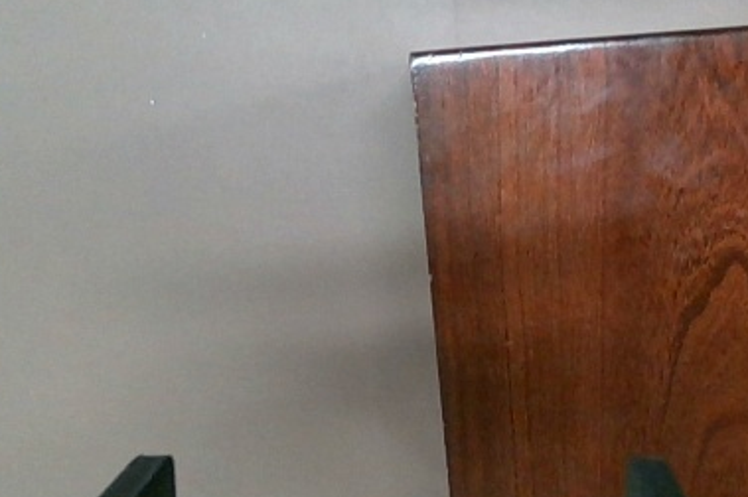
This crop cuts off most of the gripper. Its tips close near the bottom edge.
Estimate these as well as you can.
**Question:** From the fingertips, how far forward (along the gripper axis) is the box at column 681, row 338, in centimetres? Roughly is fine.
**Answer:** The fingertips would draw even with the box at column 681, row 338 after a forward move of 23 cm.

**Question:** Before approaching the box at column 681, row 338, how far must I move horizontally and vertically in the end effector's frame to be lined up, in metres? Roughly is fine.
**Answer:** The alignment correction needed for the box at column 681, row 338 in the gripper's own frame is 0.13 m to the right and 0.04 m down.

